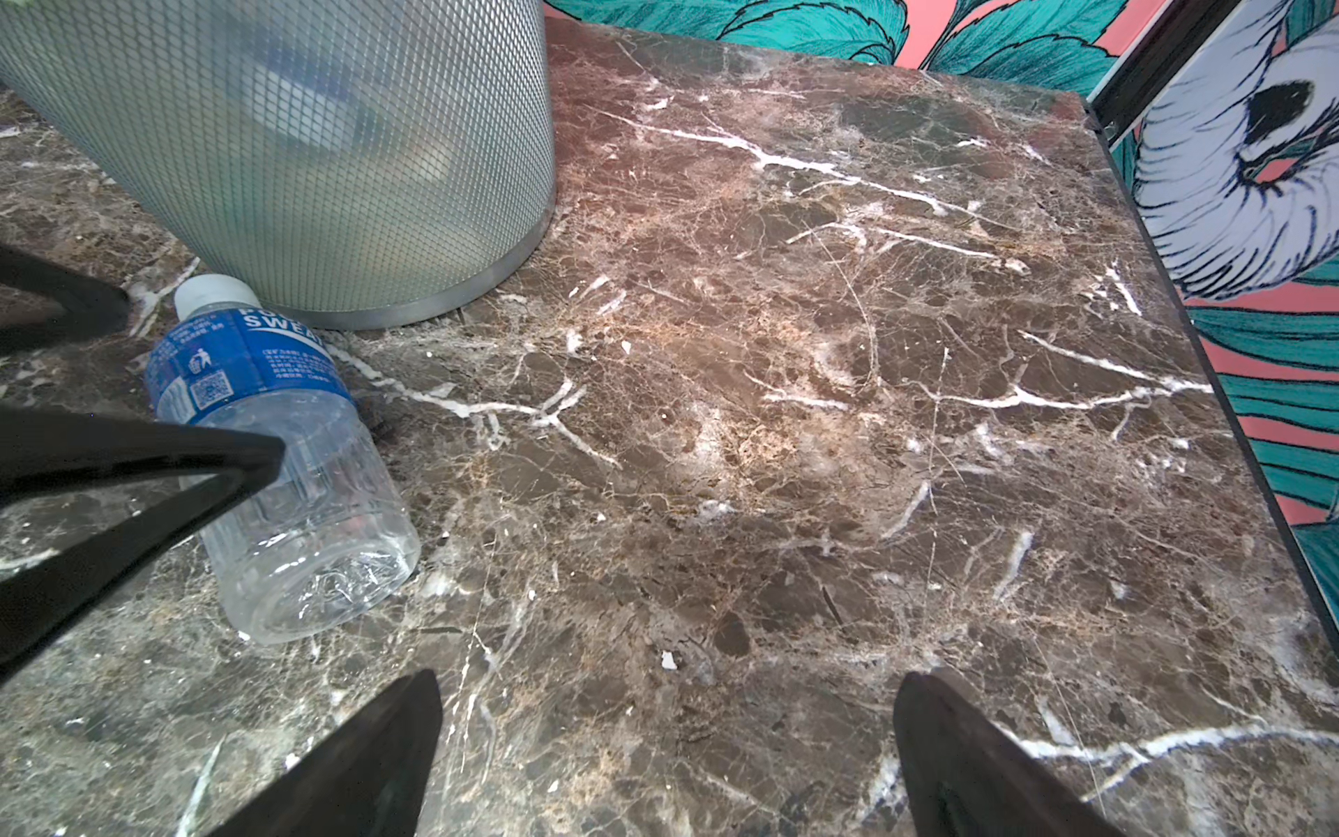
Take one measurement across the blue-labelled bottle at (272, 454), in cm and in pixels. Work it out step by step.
True size: about 15.6 cm
Edges: (201, 275), (340, 622)
Apparent size = sqrt((340 - 201)^2 + (622 - 275)^2) = 374 px
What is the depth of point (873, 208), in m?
0.338
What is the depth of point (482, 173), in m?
0.236
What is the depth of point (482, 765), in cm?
18.5
